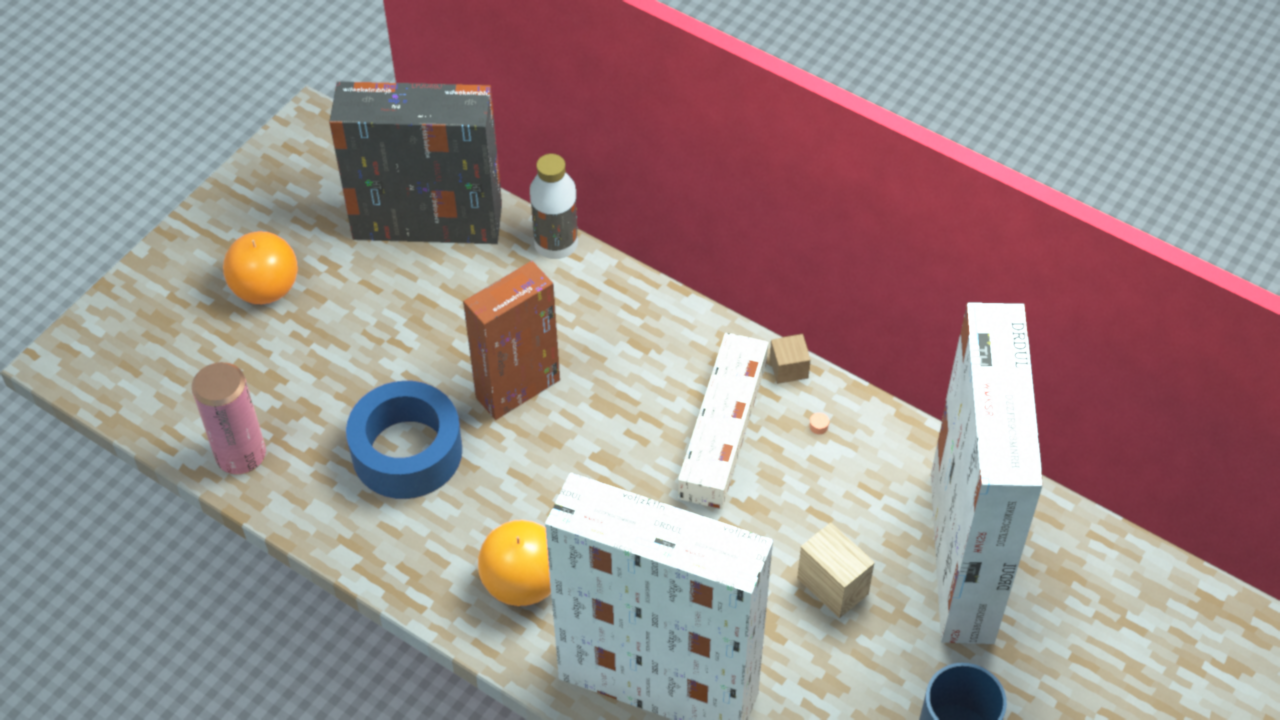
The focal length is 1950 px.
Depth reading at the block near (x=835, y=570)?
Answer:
around 6.2 feet
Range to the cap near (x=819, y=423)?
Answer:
around 6.7 feet
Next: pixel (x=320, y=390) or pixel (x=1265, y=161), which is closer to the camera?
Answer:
pixel (x=320, y=390)
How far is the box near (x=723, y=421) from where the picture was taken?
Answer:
around 6.6 feet
